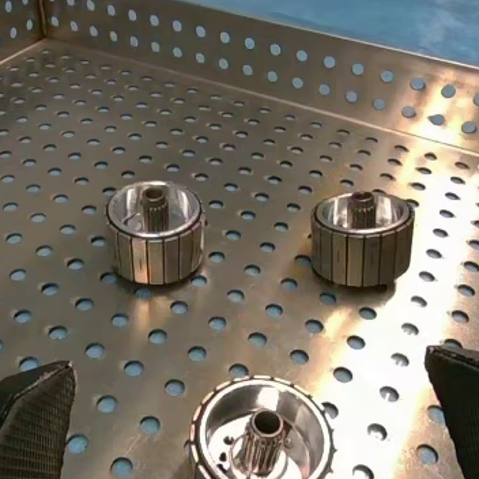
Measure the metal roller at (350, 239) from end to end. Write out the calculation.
True span ≈ 4.1 cm
Edges: (312, 239), (411, 239)
Span in pixels = 411 − 312 = 99 px
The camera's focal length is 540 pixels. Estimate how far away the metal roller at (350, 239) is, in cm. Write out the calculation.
Depth = focal length × true span / span in pixels = 540 × 4.1 / 99 = 22.4 cm
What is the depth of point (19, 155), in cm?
30.2
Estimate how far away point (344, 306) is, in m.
0.233
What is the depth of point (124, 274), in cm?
23.4
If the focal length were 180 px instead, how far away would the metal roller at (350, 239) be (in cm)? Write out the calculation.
Depth = focal length × true span / span in pixels = 180 × 4.1 / 99 = 7.5 cm
